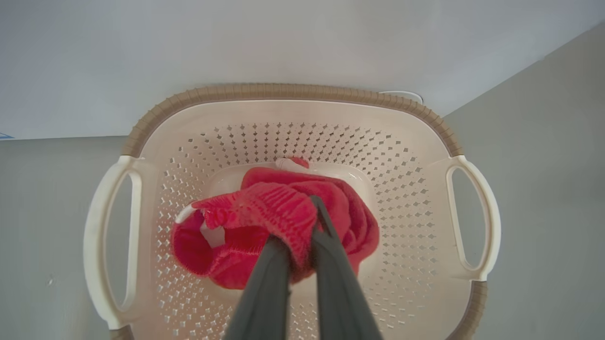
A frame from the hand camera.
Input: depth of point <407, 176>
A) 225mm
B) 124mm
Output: A
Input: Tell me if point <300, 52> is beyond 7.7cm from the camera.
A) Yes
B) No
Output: A
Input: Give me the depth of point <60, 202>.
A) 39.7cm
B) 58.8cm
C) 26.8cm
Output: C
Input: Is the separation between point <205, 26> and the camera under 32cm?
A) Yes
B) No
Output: A
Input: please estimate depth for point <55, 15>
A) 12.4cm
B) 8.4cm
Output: A
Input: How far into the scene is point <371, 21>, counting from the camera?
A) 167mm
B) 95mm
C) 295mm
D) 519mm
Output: A
